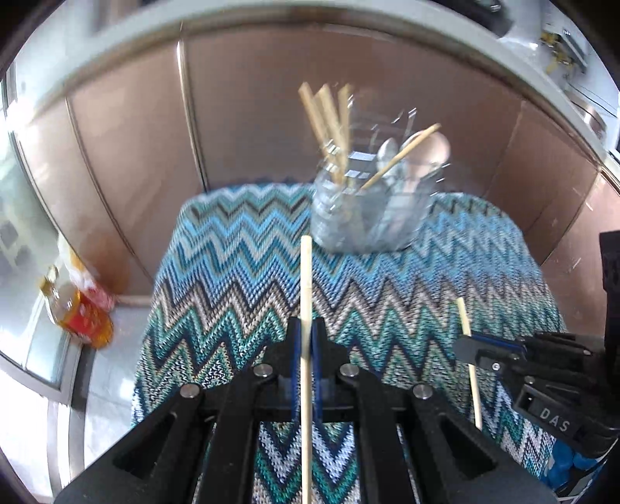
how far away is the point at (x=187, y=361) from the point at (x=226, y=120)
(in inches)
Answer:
around 12.5in
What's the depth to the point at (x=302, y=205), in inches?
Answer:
around 13.5in
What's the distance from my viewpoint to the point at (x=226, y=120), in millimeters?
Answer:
around 290mm
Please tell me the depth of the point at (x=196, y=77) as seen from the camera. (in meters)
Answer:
around 0.228m
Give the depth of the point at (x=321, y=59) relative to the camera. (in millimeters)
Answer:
around 228mm
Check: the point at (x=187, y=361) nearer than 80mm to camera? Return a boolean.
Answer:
false
